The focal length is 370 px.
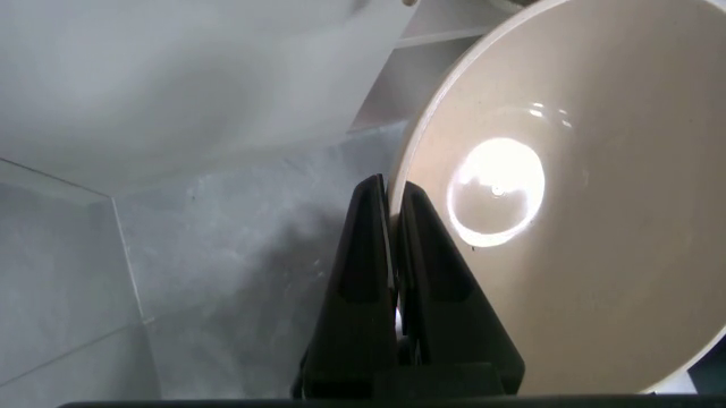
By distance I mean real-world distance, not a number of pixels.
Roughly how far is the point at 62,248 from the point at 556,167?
586mm

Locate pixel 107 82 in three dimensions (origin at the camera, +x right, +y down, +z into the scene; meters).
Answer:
(-0.180, -0.090, 0.260)

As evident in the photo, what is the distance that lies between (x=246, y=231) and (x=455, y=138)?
64.8 cm

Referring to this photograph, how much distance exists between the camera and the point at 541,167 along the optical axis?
0.17 meters

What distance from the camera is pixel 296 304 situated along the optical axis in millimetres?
751

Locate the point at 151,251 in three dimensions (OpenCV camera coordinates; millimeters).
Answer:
(-393, 76, 690)

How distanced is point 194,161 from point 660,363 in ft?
1.74

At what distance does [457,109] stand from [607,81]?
6.3 cm

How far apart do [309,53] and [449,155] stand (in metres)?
0.22

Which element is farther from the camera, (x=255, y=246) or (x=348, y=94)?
(x=255, y=246)

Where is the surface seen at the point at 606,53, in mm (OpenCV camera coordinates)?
(90, -58, 137)

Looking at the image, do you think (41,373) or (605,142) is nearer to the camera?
(605,142)

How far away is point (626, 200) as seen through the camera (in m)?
0.16

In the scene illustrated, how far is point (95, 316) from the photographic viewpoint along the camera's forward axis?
0.53 metres

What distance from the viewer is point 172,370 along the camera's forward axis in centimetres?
68.2

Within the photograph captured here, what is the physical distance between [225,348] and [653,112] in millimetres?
742

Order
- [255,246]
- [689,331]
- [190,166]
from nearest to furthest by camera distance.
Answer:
1. [689,331]
2. [190,166]
3. [255,246]

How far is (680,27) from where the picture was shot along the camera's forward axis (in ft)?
0.40

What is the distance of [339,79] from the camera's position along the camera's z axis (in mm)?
404

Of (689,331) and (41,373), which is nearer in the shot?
(689,331)

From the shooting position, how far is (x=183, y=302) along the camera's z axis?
69.6 cm

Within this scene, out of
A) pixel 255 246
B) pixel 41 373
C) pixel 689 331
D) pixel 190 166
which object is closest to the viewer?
pixel 689 331

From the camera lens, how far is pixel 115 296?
0.60 m
